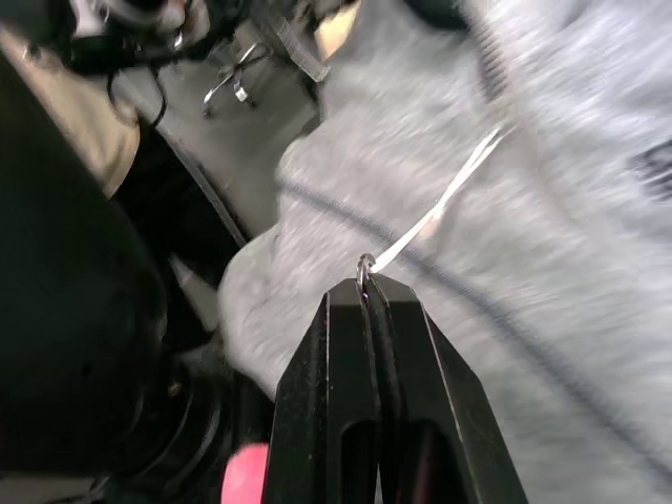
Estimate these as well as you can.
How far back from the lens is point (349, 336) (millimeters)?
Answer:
71 millimeters
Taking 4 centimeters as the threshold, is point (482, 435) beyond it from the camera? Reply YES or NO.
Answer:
YES
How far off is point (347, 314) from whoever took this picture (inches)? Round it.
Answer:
3 inches
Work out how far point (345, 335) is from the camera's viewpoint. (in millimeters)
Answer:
71 millimeters
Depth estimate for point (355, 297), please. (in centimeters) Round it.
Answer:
8 centimeters
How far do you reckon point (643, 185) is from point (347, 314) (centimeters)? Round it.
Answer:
14 centimeters
